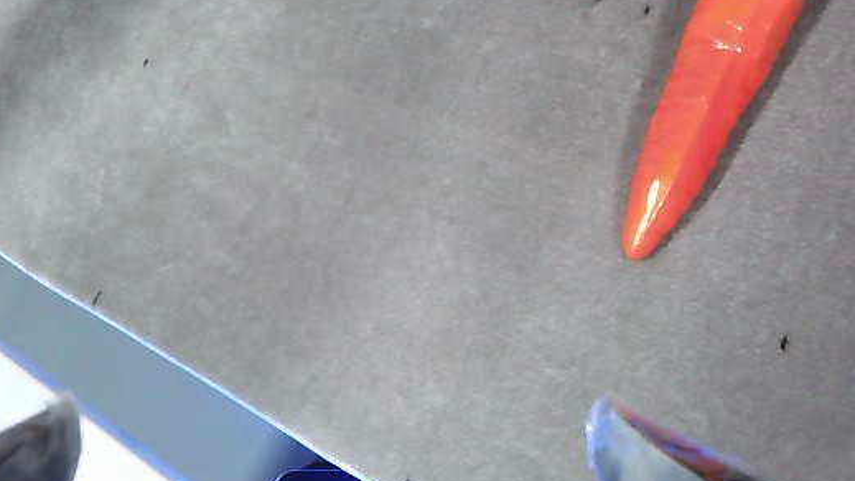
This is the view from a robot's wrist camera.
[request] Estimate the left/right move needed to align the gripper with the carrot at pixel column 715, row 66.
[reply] Right 0.149 m.
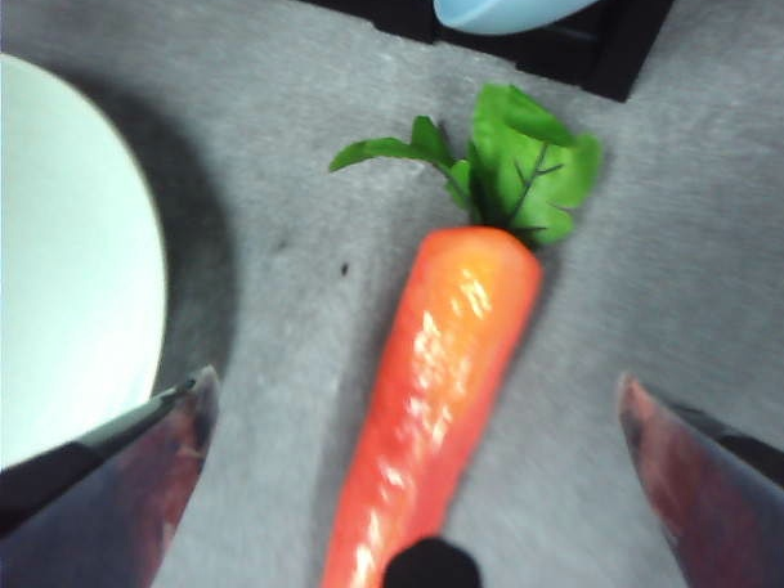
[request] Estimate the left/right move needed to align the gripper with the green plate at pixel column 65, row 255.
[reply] Left 0.128 m.
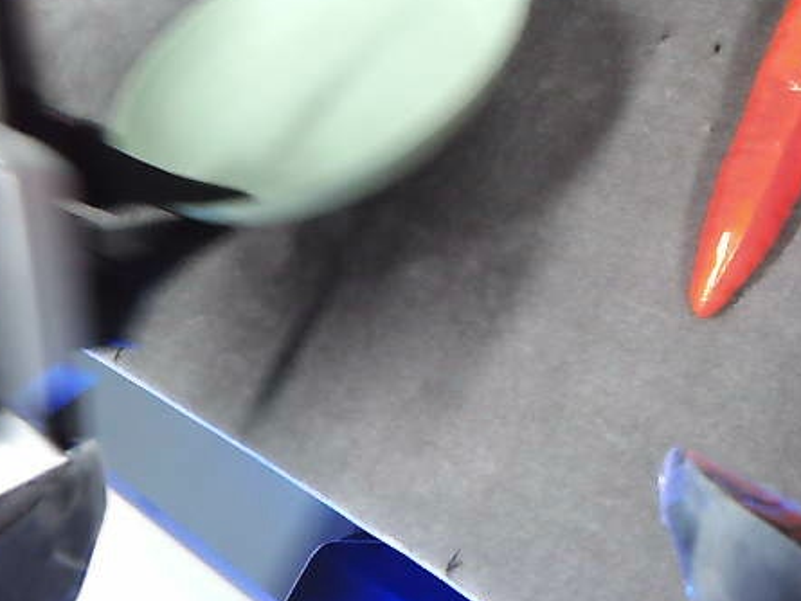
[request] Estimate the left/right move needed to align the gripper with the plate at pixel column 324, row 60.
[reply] Left 0.032 m.
